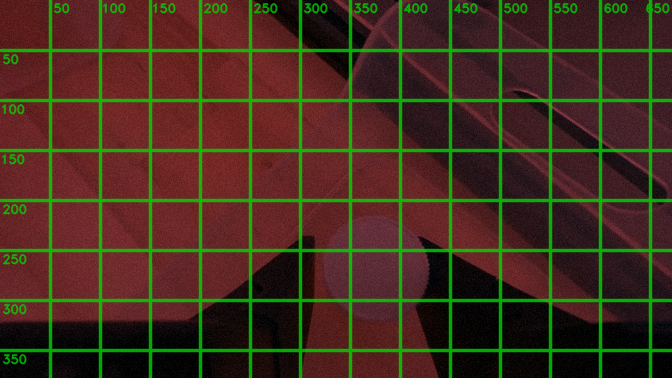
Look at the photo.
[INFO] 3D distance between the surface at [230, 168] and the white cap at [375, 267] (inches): 4
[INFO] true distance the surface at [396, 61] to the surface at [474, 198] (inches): 3
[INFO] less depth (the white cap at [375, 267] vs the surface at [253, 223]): white cap at [375, 267]
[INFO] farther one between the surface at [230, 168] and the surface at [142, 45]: surface at [142, 45]
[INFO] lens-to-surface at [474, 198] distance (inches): 6
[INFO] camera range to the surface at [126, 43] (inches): 7
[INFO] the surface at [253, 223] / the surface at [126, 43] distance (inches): 5
